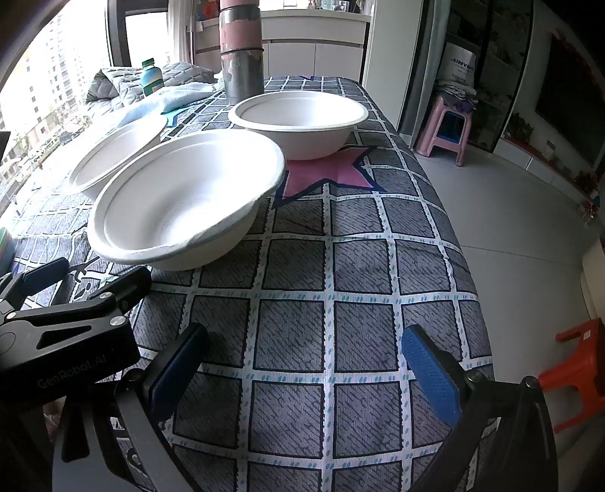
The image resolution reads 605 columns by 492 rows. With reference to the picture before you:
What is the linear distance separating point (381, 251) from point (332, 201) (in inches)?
2.07

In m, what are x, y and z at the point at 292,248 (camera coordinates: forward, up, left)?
(0.142, 0.006, 0.008)

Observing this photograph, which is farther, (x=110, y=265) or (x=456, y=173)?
(x=456, y=173)

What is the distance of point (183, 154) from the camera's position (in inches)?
6.15

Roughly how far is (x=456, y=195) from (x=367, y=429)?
4.190 ft

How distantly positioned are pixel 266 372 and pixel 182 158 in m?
0.167

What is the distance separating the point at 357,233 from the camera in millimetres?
147

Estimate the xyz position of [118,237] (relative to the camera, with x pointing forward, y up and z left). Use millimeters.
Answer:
(110, 13, 116)

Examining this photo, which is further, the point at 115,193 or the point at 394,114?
the point at 394,114

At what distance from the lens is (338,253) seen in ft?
0.457

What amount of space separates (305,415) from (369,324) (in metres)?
0.057

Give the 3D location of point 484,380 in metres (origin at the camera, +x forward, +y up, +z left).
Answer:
(0.055, -0.043, -0.063)

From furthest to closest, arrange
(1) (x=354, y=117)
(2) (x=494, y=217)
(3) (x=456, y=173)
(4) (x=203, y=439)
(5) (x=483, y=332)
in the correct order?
(3) (x=456, y=173) → (2) (x=494, y=217) → (1) (x=354, y=117) → (5) (x=483, y=332) → (4) (x=203, y=439)

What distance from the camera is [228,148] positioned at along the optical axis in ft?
0.515

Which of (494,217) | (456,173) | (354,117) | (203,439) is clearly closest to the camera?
(203,439)

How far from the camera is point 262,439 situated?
8.3 cm

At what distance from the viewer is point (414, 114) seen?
1.110 metres

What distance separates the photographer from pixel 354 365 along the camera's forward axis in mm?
104

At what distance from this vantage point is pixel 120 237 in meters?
0.113

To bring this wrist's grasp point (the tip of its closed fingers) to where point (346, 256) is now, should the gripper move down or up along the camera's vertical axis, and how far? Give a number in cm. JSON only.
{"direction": "up", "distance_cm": 3.7}

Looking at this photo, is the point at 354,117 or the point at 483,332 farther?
the point at 354,117

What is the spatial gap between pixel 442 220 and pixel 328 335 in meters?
0.127

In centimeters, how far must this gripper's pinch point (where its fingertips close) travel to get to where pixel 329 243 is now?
5.0

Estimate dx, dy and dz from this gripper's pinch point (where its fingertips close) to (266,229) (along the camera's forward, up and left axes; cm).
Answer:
(2.1, 5.5, 2.7)

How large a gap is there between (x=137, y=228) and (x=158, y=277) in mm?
42

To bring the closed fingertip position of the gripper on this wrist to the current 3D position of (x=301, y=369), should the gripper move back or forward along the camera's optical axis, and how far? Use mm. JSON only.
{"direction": "back", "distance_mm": 25}

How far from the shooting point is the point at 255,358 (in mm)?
107
